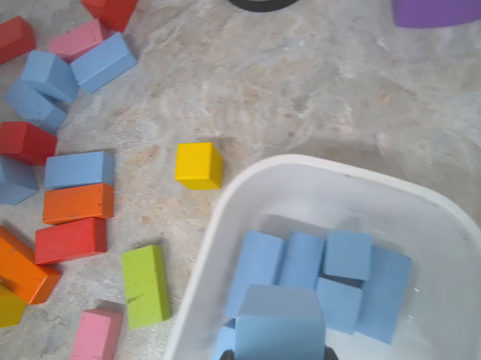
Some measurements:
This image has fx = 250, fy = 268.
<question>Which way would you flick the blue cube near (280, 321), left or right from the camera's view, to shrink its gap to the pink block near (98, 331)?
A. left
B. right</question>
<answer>A</answer>
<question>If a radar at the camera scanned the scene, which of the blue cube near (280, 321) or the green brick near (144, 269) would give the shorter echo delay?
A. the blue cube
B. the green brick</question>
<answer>A</answer>
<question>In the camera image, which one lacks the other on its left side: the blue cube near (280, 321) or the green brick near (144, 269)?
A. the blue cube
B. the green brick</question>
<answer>B</answer>
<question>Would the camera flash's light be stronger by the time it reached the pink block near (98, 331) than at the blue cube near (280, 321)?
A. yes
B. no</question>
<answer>B</answer>
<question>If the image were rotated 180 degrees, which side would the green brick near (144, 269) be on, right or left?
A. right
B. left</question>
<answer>A</answer>
